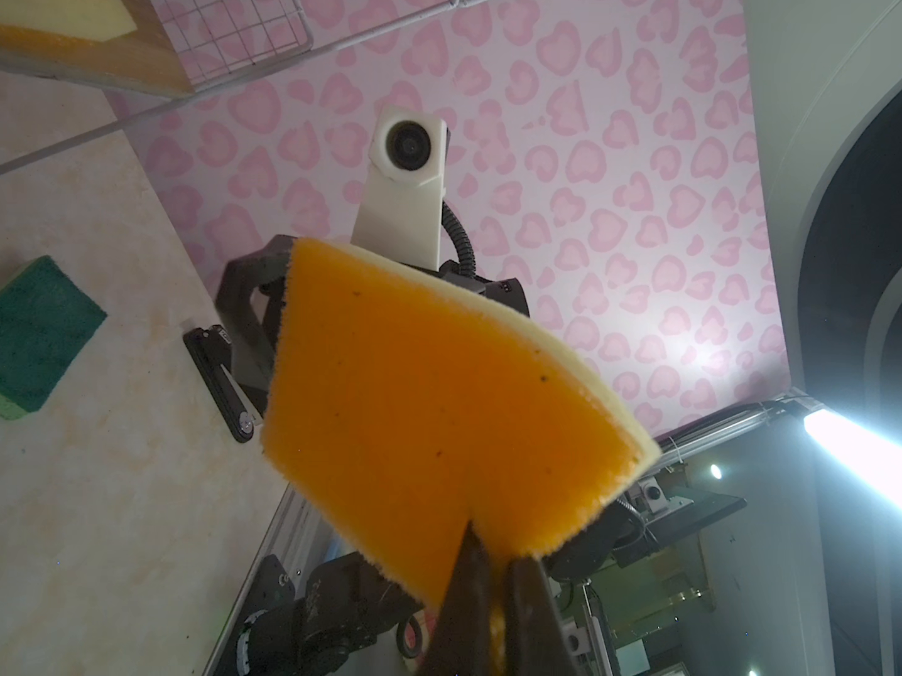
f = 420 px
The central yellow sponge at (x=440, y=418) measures 3.6 in across.
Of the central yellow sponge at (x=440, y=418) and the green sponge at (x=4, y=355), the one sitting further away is the green sponge.
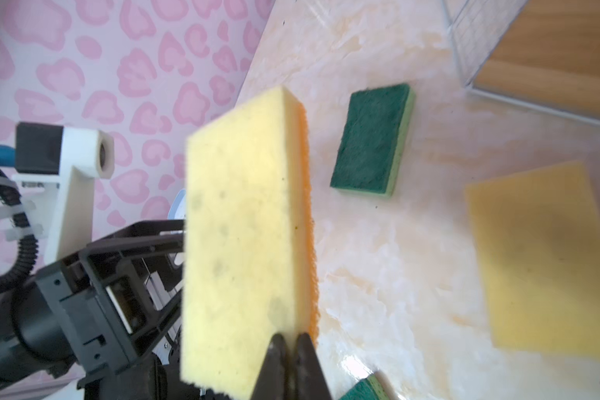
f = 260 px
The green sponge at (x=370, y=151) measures 2.8 in across.
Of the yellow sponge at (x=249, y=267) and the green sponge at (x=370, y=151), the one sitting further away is the green sponge.
